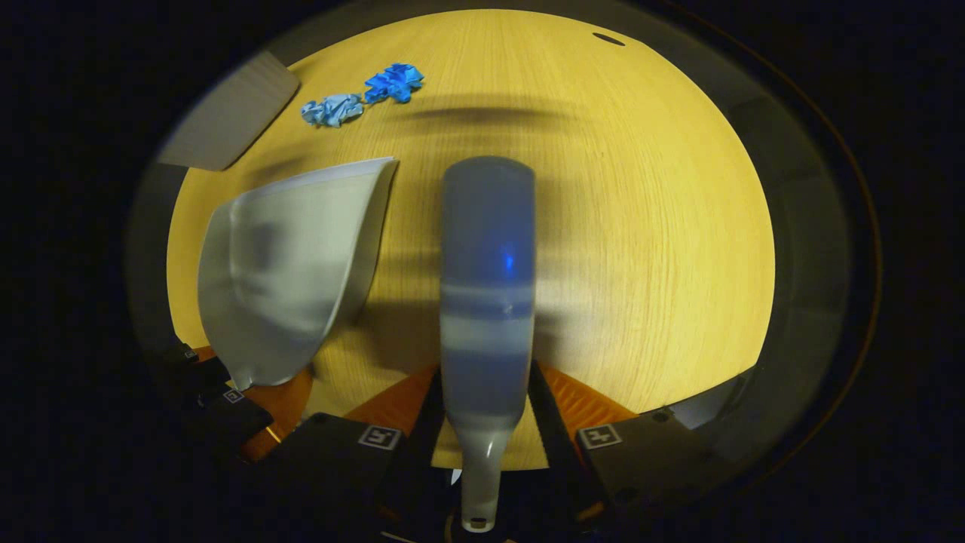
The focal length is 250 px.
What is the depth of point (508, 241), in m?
0.081
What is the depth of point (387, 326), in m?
0.138
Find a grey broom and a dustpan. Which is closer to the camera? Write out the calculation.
Grey broom: pixel (488, 256), depth ≈ 8.1 cm
Dustpan: pixel (286, 264), depth ≈ 13.7 cm
Comparison: 8.1 < 13.7
Closer to the camera: grey broom
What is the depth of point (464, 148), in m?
0.119
